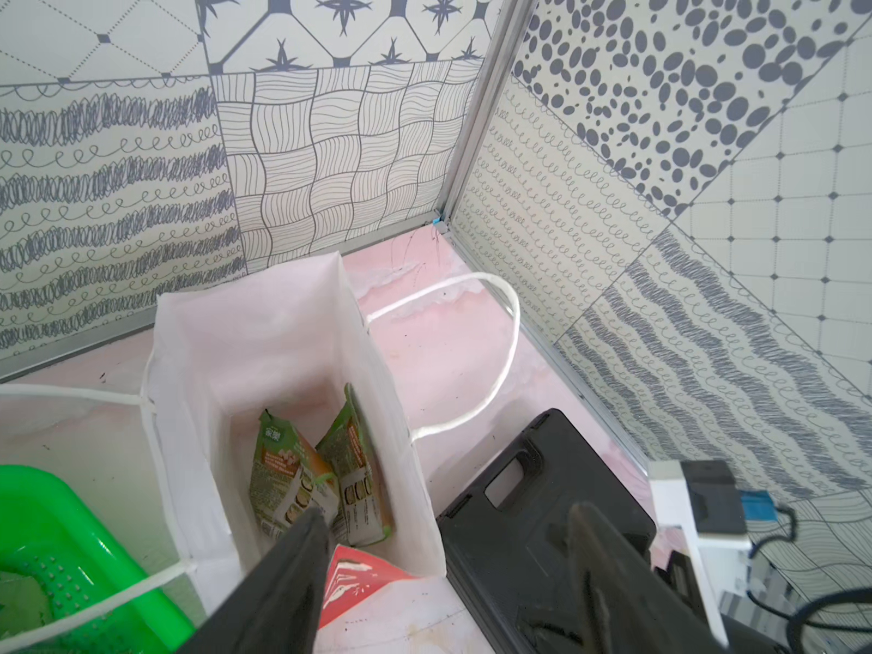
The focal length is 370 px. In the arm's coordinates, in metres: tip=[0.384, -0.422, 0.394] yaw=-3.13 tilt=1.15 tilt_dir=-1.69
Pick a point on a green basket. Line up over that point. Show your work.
Green basket: at (49, 548)
Going straight down, the gripper lands at: (350, 598)
Offset right in the image ≈ -0.269 m
Offset up in the image ≈ 0.032 m
Image right, in the arm's axes = (cos(yaw), sin(yaw)) = (cos(-3.13), sin(-3.13)) = (-1.000, -0.012)
Image up, in the arm's axes = (-sin(yaw), cos(yaw)) = (0.012, -1.000)
Move = offset right · image right + offset up · image up = -0.269 · (-1.000, -0.012) + 0.032 · (0.012, -1.000) = (0.269, -0.029) m
New position = tip + move = (0.384, -0.422) + (0.269, -0.029) = (0.653, -0.451) m
Length of the move = √(0.269² + (-0.029)²) = 0.271 m
Lined up before the move (within 0.02 m)? 0.271 ≥ 0.02, so no
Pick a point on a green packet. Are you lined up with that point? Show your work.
Green packet: at (293, 478)
Going straight down, the gripper lands at: (350, 598)
Offset right in the image ≈ -0.076 m
Offset up in the image ≈ 0.095 m
Image right, in the arm's axes = (cos(yaw), sin(yaw)) = (cos(-3.13), sin(-3.13)) = (-1.000, -0.012)
Image up, in the arm's axes = (-sin(yaw), cos(yaw)) = (0.012, -1.000)
Move = offset right · image right + offset up · image up = -0.076 · (-1.000, -0.012) + 0.095 · (0.012, -1.000) = (0.077, -0.094) m
New position = tip + move = (0.384, -0.422) + (0.077, -0.094) = (0.461, -0.516) m
Length of the move = √(0.077² + (-0.094)²) = 0.122 m
Lined up (within 0.02 m)? 0.122 ≥ 0.02, so no
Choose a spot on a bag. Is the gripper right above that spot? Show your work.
Bag: at (260, 341)
Going straight down, the gripper lands at: (350, 598)
Offset right in the image ≈ -0.109 m
Offset up in the image ≈ 0.155 m
Image right, in the arm's axes = (cos(yaw), sin(yaw)) = (cos(-3.13), sin(-3.13)) = (-1.000, -0.012)
Image up, in the arm's axes = (-sin(yaw), cos(yaw)) = (0.012, -1.000)
Move = offset right · image right + offset up · image up = -0.109 · (-1.000, -0.012) + 0.155 · (0.012, -1.000) = (0.111, -0.154) m
New position = tip + move = (0.384, -0.422) + (0.111, -0.154) = (0.495, -0.576) m
Length of the move = √(0.111² + (-0.154)²) = 0.190 m
Lined up (within 0.02 m)? 0.190 ≥ 0.02, so no
